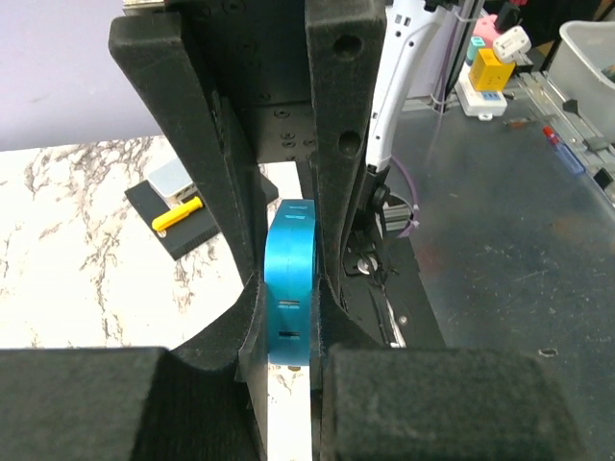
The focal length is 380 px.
Operator: In the actual world, the spot at pixel (27, 101) is how far from the spot at pixel (494, 195) (inches)? Answer in a sentence.
Robot: That's roughly 33.9 inches.
Operator: Of the spot at pixel (528, 331) and the spot at pixel (283, 169), which has the smaller depth? Answer in a sentence.
Robot: The spot at pixel (528, 331) is nearer.
Operator: Depth comparison between the spot at pixel (27, 101) and the spot at pixel (208, 197): which is farther? Tell me briefly.
Robot: The spot at pixel (27, 101).
Operator: What distance is the spot at pixel (494, 195) from the camera at (inches)? Tell me briefly.
Robot: 26.2 inches.
Operator: Determine the distance from the spot at pixel (528, 331) to the spot at pixel (283, 169). (in inches) Tell me briefly.
Robot: About 18.5 inches, straight-line.
Operator: If you measured straight from the spot at pixel (208, 197) to the spot at pixel (594, 255) with a ruler, what would you get (inches)? Tell me briefly.
Robot: Around 26.6 inches.
Operator: The spot at pixel (594, 255) is how far from the camera (inches)? Tell me briefly.
Robot: 23.6 inches or so.
Operator: Depth to the spot at pixel (121, 84), please. (in inches) Tell me briefly.
Robot: 26.9 inches.
